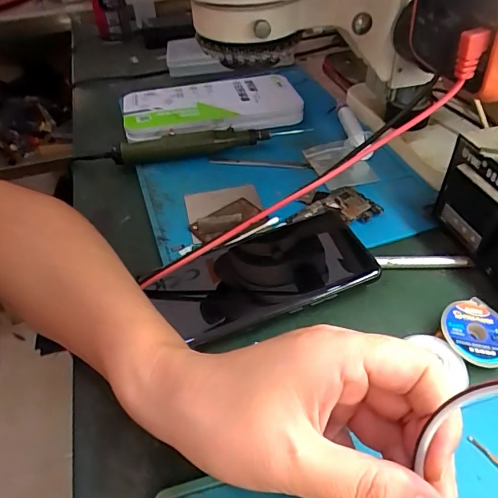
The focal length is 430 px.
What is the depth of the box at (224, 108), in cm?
50.3
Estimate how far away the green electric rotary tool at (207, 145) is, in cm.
44.6
